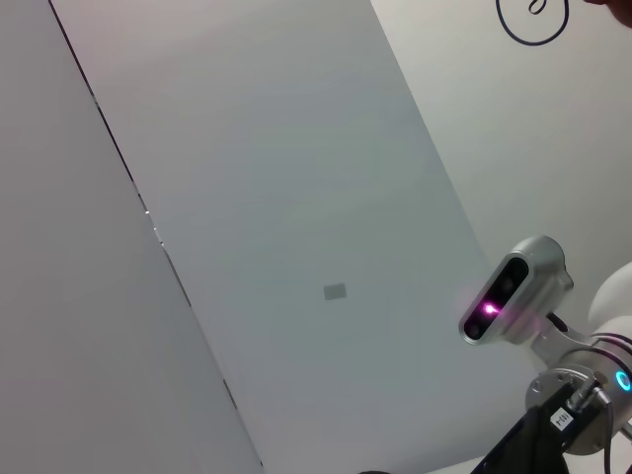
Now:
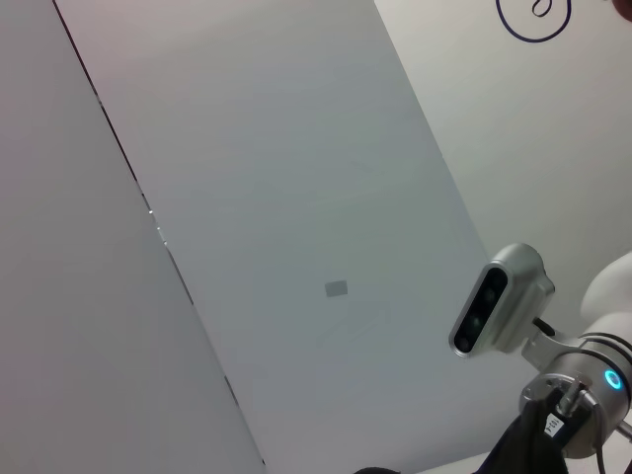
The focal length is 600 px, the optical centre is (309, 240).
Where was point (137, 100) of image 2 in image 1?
[135, 104]
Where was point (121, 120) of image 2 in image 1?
[120, 124]
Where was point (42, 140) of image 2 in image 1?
[40, 146]
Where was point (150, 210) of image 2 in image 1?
[147, 211]
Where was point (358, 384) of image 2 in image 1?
[357, 388]
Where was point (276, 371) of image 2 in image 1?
[274, 375]
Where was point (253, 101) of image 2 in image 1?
[251, 104]
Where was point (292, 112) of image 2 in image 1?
[291, 115]
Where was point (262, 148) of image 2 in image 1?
[260, 152]
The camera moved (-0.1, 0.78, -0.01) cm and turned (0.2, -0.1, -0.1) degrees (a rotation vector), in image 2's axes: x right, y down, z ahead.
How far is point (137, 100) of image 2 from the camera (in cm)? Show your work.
Match in image 1: (135, 104)
Lens distortion: small
With the camera's turn undone = (135, 104) rotated by (-0.2, 0.1, 0.1) degrees = (137, 106)
Disparity in y = 106 - 100 = 6 px, too small to triangulate
Depth by eye ≈ 85.0 cm
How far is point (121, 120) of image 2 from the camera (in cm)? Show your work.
Match in image 1: (120, 124)
Lens distortion: small
With the camera's turn undone = (120, 124) rotated by (-0.2, 0.1, 0.1) degrees = (121, 126)
Disparity in y = 126 - 120 = 6 px, too small to triangulate
Depth by eye ≈ 85.6 cm
